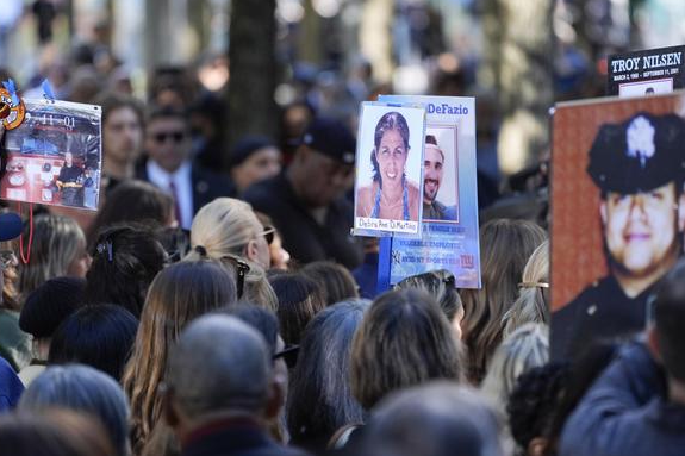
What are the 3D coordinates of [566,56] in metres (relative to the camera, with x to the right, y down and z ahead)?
(3.78, -2.89, 27.52)

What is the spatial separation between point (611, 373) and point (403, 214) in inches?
88.9

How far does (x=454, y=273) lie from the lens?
21.0ft

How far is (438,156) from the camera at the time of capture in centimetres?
648

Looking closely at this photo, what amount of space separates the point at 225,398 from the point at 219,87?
14864mm

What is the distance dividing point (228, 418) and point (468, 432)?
3.13 ft

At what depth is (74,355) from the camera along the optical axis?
233 inches

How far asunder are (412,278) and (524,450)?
182 cm

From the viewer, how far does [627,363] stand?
4.14 metres

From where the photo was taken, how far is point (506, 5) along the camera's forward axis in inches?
642

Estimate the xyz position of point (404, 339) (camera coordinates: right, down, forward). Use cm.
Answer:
(19, 34, 497)

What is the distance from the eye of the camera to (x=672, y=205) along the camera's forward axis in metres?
4.44

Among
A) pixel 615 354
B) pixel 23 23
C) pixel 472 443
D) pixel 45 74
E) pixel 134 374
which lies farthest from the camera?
pixel 23 23

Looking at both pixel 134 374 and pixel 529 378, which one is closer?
pixel 529 378

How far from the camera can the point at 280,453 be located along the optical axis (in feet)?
13.2

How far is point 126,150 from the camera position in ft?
36.3

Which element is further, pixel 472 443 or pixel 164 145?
pixel 164 145

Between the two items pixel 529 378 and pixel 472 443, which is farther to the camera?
pixel 529 378

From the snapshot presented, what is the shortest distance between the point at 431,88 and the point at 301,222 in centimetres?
744

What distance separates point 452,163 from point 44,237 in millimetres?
2496

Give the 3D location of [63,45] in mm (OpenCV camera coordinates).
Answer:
(-5572, -3643, 32710)

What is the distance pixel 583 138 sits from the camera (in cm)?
460

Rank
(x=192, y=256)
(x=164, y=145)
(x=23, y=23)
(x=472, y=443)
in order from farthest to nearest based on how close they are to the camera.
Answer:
(x=23, y=23), (x=164, y=145), (x=192, y=256), (x=472, y=443)
